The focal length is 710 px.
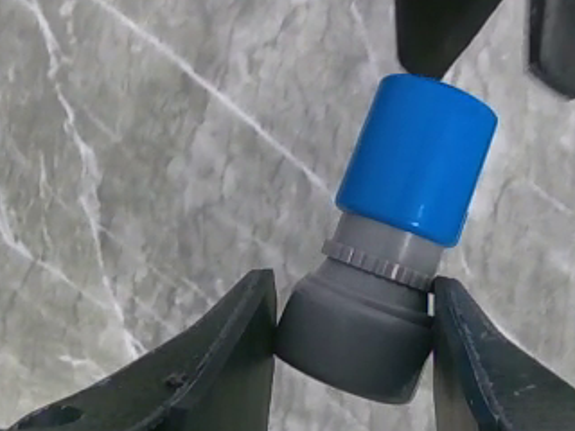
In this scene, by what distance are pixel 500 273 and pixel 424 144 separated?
227 millimetres

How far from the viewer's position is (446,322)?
0.113 meters

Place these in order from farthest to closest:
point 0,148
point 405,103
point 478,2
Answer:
point 0,148 → point 478,2 → point 405,103

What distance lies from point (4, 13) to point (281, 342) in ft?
0.806

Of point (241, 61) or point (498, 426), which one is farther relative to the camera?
point (241, 61)

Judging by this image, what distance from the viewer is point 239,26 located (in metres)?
0.343

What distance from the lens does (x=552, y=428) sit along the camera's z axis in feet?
0.227

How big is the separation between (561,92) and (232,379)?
0.253ft

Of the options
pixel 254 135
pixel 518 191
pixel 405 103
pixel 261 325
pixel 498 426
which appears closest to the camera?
pixel 498 426

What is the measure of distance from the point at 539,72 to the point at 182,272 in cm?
22.1

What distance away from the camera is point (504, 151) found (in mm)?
359

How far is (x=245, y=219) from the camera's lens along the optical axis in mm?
326

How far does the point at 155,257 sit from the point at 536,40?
0.225 meters

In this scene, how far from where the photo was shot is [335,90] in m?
0.346

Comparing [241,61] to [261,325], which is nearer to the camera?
[261,325]

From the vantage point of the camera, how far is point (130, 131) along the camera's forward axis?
0.324m

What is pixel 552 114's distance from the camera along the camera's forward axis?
36.9 centimetres

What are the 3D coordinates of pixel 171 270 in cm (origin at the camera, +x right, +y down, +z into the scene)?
(-4.9, 2.4, 31.6)

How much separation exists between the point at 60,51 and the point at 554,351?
0.275m

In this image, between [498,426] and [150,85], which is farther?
[150,85]

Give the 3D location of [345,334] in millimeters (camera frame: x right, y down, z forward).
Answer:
(11, 23, 133)

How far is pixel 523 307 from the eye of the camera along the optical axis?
0.345 metres

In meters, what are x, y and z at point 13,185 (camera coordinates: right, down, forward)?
(-0.113, -0.012, 0.310)
